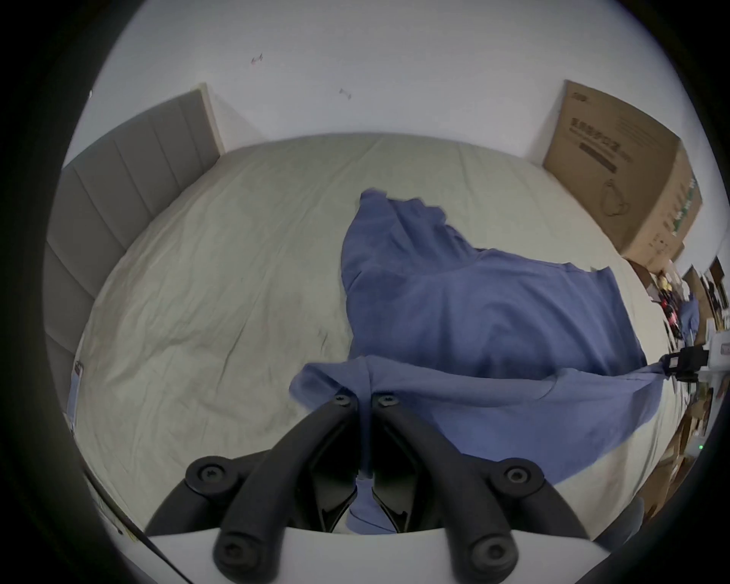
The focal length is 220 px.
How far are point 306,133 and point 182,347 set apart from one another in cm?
87.8

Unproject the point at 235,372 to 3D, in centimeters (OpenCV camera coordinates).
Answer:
(-14.0, 8.6, 19.6)

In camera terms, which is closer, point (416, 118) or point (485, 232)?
point (485, 232)

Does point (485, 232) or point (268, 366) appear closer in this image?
point (268, 366)

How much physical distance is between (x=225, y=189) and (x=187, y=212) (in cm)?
11.8

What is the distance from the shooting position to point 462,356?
0.635 feet

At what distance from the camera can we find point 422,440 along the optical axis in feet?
0.200

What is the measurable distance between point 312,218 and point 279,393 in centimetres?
27.2

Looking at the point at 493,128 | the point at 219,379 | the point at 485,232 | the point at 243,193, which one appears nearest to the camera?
the point at 219,379

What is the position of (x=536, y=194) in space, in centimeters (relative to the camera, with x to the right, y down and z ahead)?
(48.5, -27.9, 44.3)

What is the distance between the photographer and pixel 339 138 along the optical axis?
2.091 ft

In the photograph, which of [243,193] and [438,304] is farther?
[243,193]

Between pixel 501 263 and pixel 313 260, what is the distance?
0.265m

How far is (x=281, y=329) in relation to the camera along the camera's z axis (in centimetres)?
22.7

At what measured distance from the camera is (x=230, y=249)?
0.306 m

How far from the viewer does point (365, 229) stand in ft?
0.989

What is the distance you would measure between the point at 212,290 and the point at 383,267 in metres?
0.240

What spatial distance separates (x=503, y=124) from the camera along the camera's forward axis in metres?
0.587

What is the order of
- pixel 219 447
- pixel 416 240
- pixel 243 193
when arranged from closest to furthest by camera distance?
pixel 219 447, pixel 416 240, pixel 243 193

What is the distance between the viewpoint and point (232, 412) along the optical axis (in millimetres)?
171

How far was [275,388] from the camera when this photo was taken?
0.623ft

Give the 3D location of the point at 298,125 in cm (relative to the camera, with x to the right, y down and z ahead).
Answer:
(-27.2, -67.8, 67.6)

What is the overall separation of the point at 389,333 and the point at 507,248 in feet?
0.843
